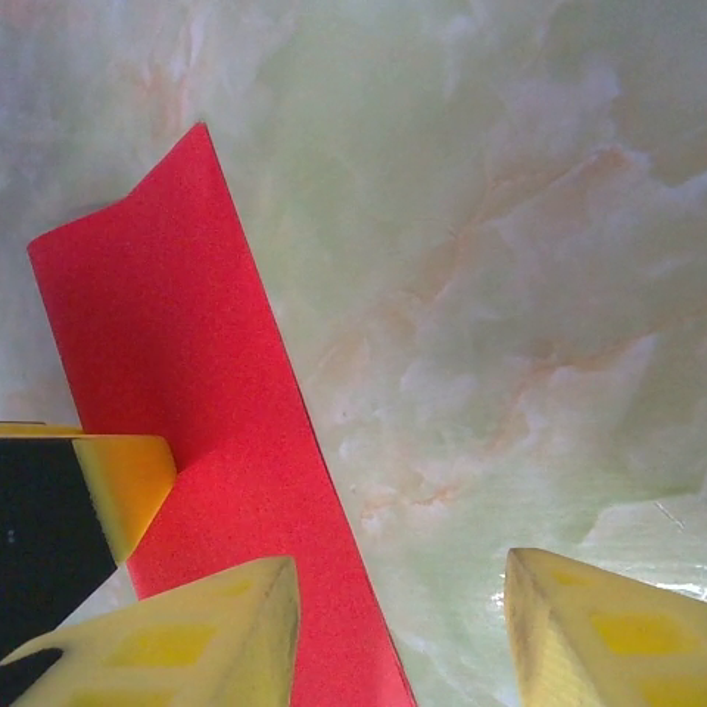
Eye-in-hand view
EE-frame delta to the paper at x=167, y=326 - left by 7.5 cm; up by 0.2 cm; forward by 10.4 cm
